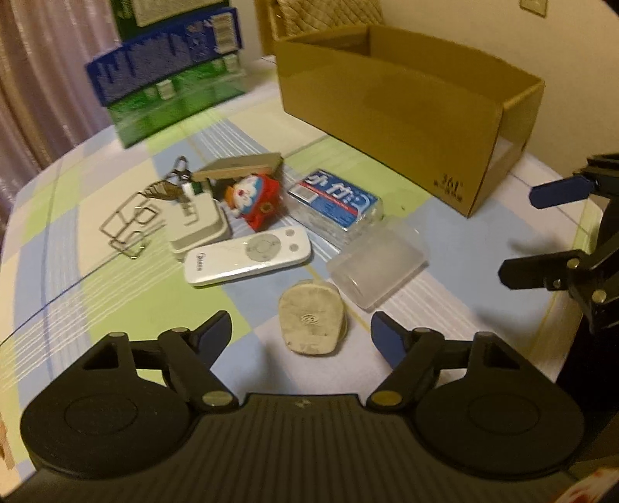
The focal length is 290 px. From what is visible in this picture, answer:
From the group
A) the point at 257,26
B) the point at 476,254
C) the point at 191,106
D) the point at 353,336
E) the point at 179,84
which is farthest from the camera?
the point at 257,26

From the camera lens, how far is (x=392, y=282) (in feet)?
0.72

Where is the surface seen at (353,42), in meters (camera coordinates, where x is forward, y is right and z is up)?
(0.416, 0.090, 0.363)

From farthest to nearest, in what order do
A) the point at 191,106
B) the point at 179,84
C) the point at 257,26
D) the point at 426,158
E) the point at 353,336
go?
the point at 257,26 → the point at 191,106 → the point at 179,84 → the point at 426,158 → the point at 353,336

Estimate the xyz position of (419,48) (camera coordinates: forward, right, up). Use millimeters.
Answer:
(370, 193, 329)

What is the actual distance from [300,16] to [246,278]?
2.400 ft

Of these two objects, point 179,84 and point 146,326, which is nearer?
point 146,326

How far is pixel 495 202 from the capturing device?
280 mm

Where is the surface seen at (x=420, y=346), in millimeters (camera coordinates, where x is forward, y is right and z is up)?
(86, 39, -33)

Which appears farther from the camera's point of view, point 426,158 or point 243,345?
point 426,158

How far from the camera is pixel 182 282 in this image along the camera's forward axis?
25.6cm

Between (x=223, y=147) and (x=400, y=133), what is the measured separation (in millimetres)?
249

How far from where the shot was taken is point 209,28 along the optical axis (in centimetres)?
37.7

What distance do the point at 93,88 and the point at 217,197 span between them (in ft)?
1.03

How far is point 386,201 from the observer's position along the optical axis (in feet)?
0.97

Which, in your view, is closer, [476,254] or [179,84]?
[476,254]

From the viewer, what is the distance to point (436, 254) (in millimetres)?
248

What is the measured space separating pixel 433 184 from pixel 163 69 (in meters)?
0.46

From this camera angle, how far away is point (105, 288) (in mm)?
258

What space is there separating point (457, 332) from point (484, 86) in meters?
0.36

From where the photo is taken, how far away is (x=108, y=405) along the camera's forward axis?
4.8cm

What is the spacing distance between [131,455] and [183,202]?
28.7 cm

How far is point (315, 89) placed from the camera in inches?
13.60
